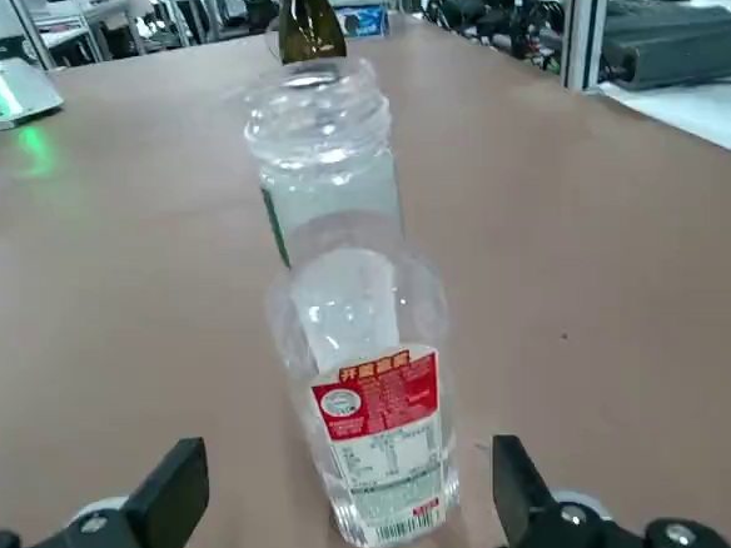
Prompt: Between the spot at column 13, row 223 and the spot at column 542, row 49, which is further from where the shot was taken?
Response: The spot at column 542, row 49 is further away.

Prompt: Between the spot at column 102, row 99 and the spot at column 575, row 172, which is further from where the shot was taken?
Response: The spot at column 102, row 99 is further away.

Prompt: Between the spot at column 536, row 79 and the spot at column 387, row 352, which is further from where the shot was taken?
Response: The spot at column 536, row 79 is further away.

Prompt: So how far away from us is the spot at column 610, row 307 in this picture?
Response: The camera is 32.9 cm from the spot at column 610, row 307.

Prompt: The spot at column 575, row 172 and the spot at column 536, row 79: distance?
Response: It's about 36.3 cm.

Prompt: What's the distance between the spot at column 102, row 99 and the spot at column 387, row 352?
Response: 121.1 cm or so.

